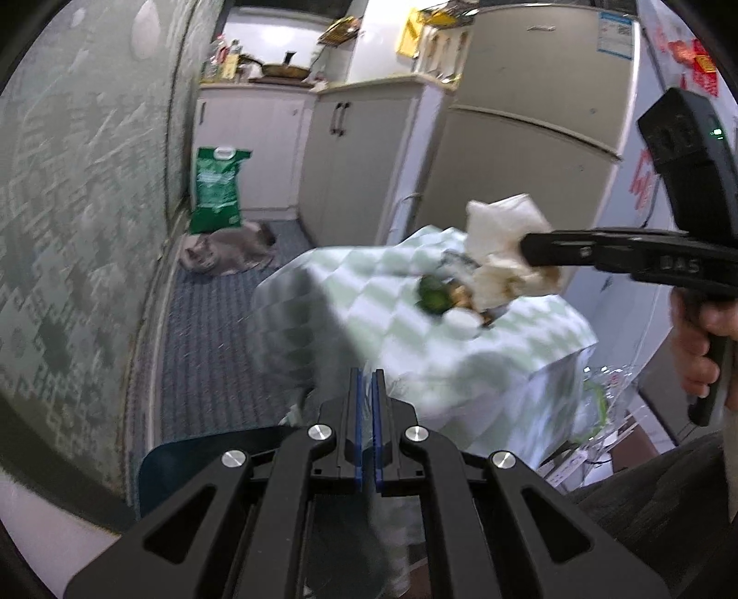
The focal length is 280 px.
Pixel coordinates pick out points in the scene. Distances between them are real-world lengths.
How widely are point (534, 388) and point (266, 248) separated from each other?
1.085 meters

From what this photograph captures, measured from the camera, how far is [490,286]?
0.136m

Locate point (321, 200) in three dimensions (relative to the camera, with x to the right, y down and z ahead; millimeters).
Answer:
(-185, -433, 1110)

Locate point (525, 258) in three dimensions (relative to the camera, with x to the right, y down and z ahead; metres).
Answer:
(0.087, -0.026, 0.136)

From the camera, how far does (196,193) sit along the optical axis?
42.55 inches

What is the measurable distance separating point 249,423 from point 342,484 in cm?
57.8

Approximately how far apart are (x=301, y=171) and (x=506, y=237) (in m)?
1.430

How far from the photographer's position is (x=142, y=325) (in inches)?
20.20

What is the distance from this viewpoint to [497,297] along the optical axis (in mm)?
136

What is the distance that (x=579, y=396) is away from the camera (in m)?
0.255

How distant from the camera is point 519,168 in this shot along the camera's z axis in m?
0.393

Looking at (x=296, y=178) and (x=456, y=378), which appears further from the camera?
(x=296, y=178)

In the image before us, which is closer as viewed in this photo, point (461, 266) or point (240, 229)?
point (461, 266)

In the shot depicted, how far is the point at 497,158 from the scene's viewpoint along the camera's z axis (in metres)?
0.430

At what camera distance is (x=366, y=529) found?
0.210 metres

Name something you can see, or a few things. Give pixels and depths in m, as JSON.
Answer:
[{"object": "fridge", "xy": [531, 138], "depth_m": 0.352}, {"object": "small white cup", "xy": [461, 322], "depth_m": 0.215}, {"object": "dark teal bin", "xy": [185, 461], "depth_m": 0.229}, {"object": "green scrap", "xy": [434, 294], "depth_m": 0.225}, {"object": "towel", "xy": [498, 225], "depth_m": 0.136}]

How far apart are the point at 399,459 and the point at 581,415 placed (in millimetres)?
669
